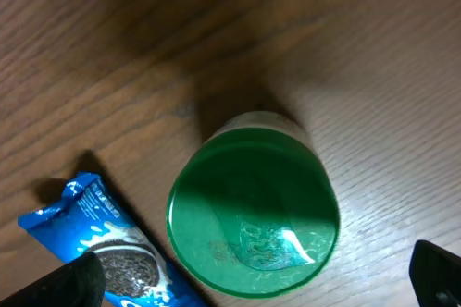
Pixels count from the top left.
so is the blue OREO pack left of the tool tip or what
yep

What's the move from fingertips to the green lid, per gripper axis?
The fingertips will meet the green lid after a gripper-frame move of 2 mm right, 7 mm up and 20 mm forward.

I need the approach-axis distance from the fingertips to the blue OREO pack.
The gripper's remaining advance to be level with the blue OREO pack is 79 mm.

